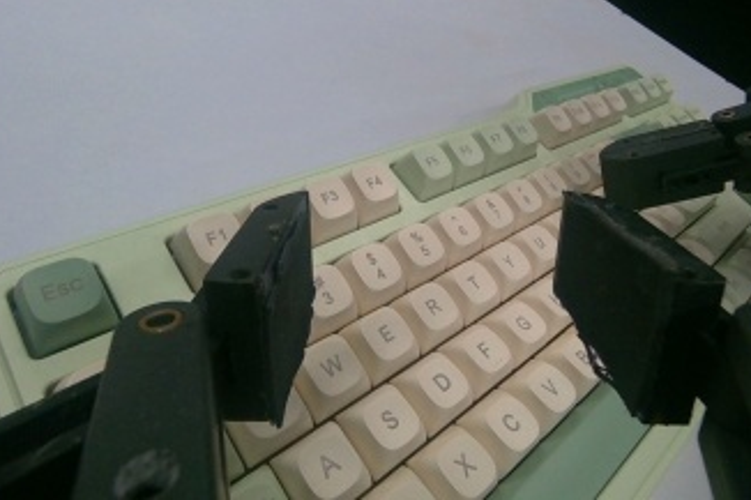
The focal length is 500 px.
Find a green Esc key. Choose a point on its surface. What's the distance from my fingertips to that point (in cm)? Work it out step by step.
Where the fingertips would meet: at (429, 232), depth ≈ 11.2 cm
Green Esc key: at (63, 305), depth ≈ 11.1 cm
Forward = object depth - fingertip depth = 11.1 - 11.2 = -0.1 cm
Right of the fingertips ≈ -8.2 cm
Down from the fingertips ≈ 1.6 cm
Straight-line distance = sqrt(forward^2 + right^2 + down^2) = sqrt((-0.1)^2 + (-8.2)^2 + 1.6^2) = 8.4 cm
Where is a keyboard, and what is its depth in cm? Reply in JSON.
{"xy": [450, 404], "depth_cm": 13.1}
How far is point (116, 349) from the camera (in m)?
0.07
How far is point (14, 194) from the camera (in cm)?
17.0
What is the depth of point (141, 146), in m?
0.20
